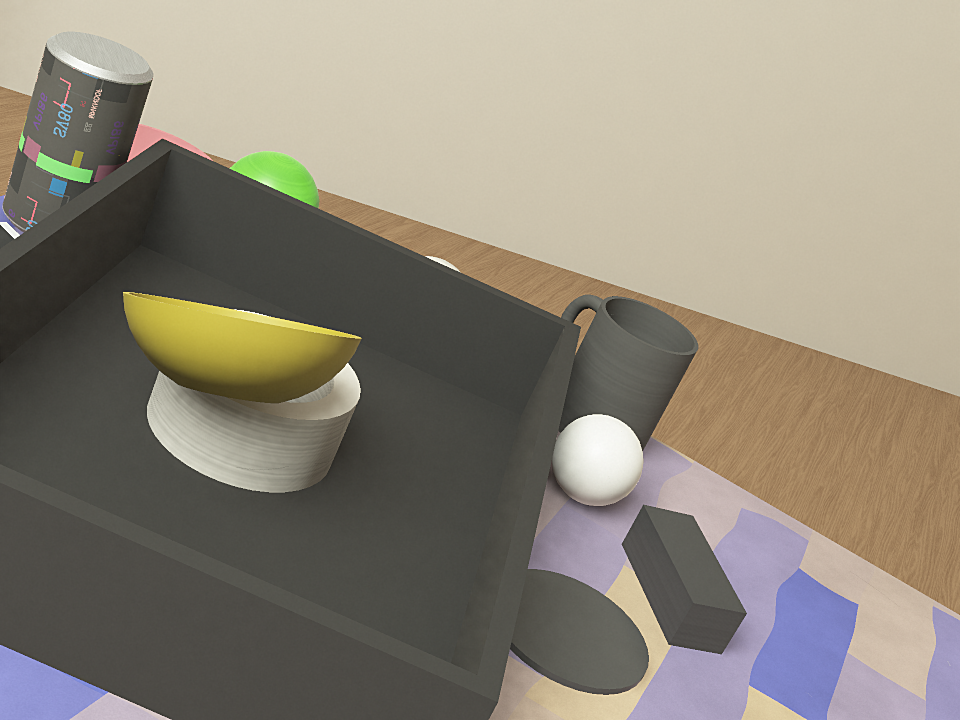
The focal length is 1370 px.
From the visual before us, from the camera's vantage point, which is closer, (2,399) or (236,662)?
(236,662)

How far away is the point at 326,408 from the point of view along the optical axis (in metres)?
0.731

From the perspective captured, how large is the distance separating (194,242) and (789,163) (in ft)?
10.040

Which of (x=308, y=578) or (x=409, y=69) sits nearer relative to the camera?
(x=308, y=578)

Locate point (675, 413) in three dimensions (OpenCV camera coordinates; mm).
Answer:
(466, 128, 3277)

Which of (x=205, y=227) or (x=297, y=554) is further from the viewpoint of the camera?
(x=205, y=227)

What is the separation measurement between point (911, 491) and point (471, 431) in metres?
2.799

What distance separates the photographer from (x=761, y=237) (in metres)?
3.856

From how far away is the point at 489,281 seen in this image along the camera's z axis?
138.67 inches

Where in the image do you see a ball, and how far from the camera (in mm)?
[597,460], 826 mm

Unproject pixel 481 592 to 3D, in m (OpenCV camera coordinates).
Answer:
(0.001, 0.114, 0.673)

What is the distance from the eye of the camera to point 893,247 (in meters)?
3.932

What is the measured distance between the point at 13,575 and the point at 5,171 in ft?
8.549

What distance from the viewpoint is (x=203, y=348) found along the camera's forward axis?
0.630 m

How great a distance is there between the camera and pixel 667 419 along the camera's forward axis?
127.15 inches

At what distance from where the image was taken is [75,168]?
0.849m

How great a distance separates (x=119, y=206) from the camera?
826 mm

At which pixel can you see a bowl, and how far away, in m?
(235, 349), 0.629 m

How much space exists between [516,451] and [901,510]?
8.831 feet
